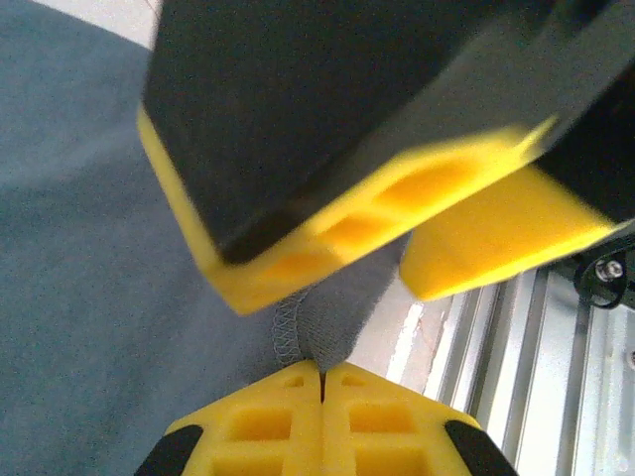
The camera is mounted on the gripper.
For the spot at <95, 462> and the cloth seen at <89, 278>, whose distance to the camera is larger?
the cloth seen at <89, 278>
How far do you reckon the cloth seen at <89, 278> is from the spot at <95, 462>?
0.071 m
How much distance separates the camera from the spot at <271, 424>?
0.071 m
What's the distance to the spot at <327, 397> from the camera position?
0.073 m
